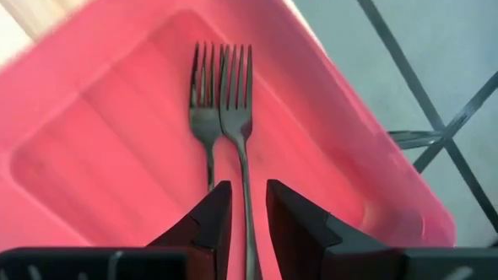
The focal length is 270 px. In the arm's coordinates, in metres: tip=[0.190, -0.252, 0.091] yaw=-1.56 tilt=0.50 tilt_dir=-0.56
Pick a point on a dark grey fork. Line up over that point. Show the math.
Dark grey fork: pixel (204, 110)
Going straight down, the gripper lands at: (205, 176)
Offset right in the picture ≈ -0.002 m
Offset up in the picture ≈ 0.046 m
Picture right, in the arm's axes = (cos(yaw), sin(yaw)) = (cos(-1.56), sin(-1.56)) = (0.011, -1.000)
Picture up, in the arm's axes = (-sin(yaw), cos(yaw)) = (1.000, 0.011)
Move = offset right · picture right + offset up · picture up = -0.002 · (0.011, -1.000) + 0.046 · (1.000, 0.011) = (0.046, 0.003) m
Target = tip + move = (0.190, -0.252) + (0.046, 0.003) = (0.236, -0.249) m
Distance to move = √(0.046² + 0.003²) = 0.046 m
Already lined up (within 0.02 m)? 0.046 ≥ 0.02, so no
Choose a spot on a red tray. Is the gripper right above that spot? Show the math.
Red tray: pixel (82, 157)
Going straight down, the gripper lands at: (205, 176)
Offset right in the picture ≈ -0.081 m
Offset up in the picture ≈ 0.013 m
Picture right, in the arm's axes = (cos(yaw), sin(yaw)) = (cos(-1.56), sin(-1.56)) = (0.011, -1.000)
Picture up, in the arm's axes = (-sin(yaw), cos(yaw)) = (1.000, 0.011)
Move = offset right · picture right + offset up · picture up = -0.081 · (0.011, -1.000) + 0.013 · (1.000, 0.011) = (0.012, 0.081) m
Target = tip + move = (0.190, -0.252) + (0.012, 0.081) = (0.202, -0.171) m
Distance to move = √(0.012² + 0.081²) = 0.082 m
Lined up (within 0.02 m)? 0.082 ≥ 0.02, so no
